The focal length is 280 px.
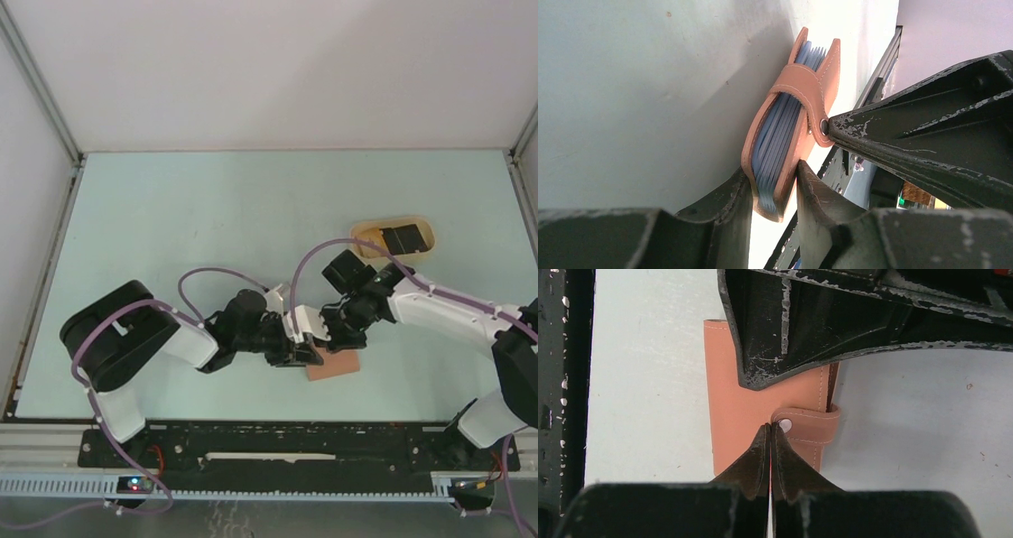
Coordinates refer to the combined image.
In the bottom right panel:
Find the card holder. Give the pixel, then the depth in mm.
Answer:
(736, 418), 165 mm

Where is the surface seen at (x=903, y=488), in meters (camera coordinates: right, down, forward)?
(0.099, 0.066, 0.214)

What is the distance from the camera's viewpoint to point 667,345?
175 millimetres

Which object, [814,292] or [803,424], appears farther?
[803,424]

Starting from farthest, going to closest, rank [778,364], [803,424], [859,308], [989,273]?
[803,424], [778,364], [859,308], [989,273]

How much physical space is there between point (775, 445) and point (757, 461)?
20 millimetres

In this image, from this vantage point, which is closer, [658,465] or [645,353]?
[645,353]

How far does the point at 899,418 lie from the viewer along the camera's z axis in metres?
0.193

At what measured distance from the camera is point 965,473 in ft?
0.687

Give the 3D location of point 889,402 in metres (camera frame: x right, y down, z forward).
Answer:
(0.078, -0.001, 0.189)

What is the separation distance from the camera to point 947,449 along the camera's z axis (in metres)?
0.202

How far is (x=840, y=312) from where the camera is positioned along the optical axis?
9.9 cm

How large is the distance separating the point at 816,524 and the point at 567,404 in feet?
0.708

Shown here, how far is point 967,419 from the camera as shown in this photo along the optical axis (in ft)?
0.636

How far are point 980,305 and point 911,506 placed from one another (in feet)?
0.228

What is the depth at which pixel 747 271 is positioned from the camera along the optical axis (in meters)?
0.096

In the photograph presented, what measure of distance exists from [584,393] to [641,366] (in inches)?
1.88

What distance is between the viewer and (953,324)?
0.084m
